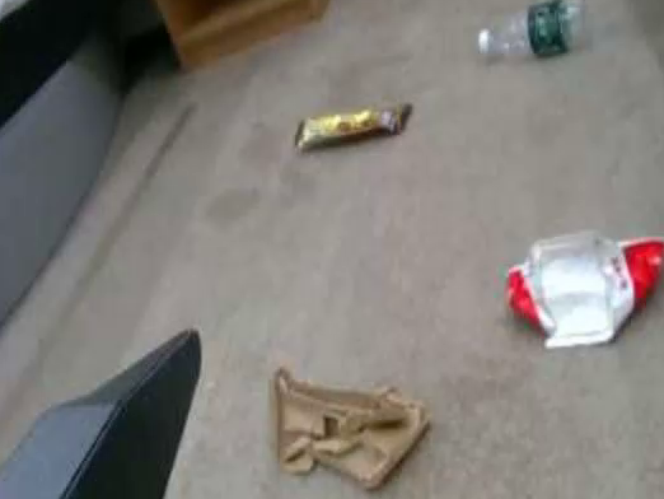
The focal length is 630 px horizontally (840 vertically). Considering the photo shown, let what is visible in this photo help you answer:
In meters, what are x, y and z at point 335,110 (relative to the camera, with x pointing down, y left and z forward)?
(-0.194, -0.009, 1.180)

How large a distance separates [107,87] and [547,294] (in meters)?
1.30

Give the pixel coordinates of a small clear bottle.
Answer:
(533,27)

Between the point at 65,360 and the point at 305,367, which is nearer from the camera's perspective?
the point at 305,367

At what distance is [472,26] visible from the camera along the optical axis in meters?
1.18

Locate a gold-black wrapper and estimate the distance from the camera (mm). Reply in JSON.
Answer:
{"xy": [351, 124], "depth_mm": 1063}

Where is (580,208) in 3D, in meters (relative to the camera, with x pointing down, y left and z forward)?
(-0.036, -0.292, 0.710)

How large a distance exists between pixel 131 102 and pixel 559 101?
120.7 centimetres

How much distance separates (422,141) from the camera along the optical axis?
0.97m

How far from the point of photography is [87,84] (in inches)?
58.69

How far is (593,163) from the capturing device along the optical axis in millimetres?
757

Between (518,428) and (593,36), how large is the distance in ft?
2.04

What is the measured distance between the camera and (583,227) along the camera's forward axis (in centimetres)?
68.7

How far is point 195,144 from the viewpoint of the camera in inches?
52.87

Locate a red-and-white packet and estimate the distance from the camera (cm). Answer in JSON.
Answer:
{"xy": [587, 287], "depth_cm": 58.1}

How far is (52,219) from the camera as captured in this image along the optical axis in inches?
49.94

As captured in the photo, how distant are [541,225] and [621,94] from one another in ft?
0.77

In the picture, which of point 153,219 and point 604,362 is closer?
point 604,362

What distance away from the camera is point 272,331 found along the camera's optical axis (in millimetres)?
799

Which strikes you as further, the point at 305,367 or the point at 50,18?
the point at 50,18
